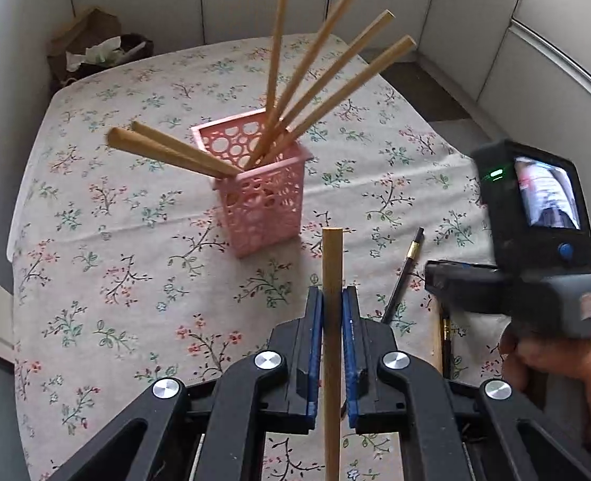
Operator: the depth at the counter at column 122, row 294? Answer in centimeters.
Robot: 26.7 centimeters.
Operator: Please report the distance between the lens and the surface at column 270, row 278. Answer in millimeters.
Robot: 285 millimeters.
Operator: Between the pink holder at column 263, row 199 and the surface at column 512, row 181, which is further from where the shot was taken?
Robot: The pink holder at column 263, row 199.
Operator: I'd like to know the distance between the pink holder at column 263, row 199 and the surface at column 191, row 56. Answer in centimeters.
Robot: 41.2 centimeters.
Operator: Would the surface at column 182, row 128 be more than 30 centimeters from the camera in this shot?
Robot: Yes.
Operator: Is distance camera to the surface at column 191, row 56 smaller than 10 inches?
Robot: No.
